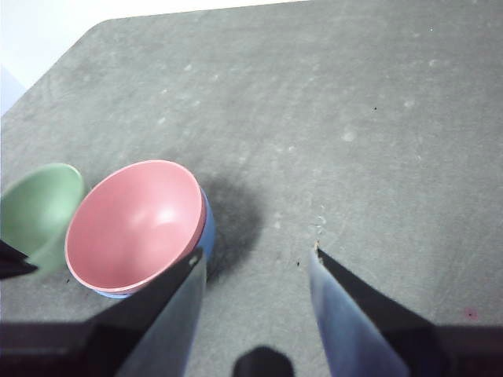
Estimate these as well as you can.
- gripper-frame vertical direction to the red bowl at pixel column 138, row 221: down
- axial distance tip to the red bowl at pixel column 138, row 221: 27.6 cm
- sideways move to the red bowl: left: 14.5 cm
